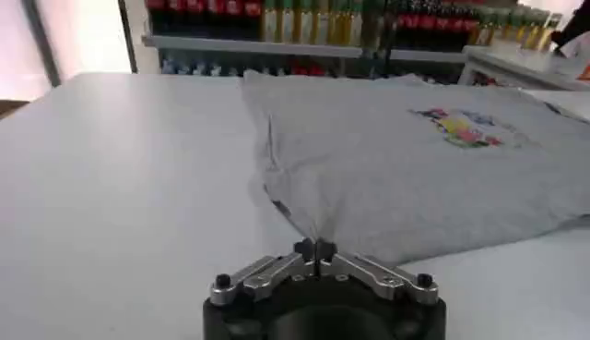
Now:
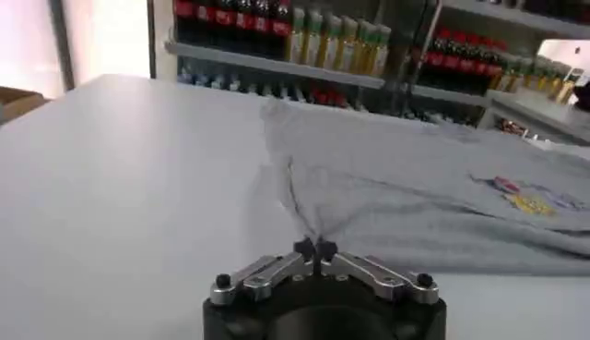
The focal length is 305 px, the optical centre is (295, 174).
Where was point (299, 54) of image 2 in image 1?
[274, 32]
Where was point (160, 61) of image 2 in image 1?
[140, 55]
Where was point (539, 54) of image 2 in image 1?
[519, 3]
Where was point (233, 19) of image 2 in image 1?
[205, 5]
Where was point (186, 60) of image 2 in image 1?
[167, 52]
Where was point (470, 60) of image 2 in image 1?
[446, 18]
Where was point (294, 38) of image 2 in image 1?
[268, 16]
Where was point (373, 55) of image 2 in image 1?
[349, 25]
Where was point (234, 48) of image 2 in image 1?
[210, 33]
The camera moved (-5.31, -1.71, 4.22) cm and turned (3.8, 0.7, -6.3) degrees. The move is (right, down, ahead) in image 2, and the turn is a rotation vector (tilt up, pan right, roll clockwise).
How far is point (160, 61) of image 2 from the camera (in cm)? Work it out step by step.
In image 1: (140, 55)
Lens distortion: small
Corrected for the turn = (140, 55) rotated by (-3.8, -0.7, 6.3) degrees = (152, 61)
Disparity in x = 152 - 160 = -8 px, too small to triangulate
Depth: about 122.8 cm
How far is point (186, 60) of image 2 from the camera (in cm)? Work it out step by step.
In image 1: (167, 52)
Lens distortion: small
Corrected for the turn = (167, 52) rotated by (-3.8, -0.7, 6.3) degrees = (179, 61)
Disparity in x = 179 - 186 = -7 px, too small to triangulate
Depth: about 124.3 cm
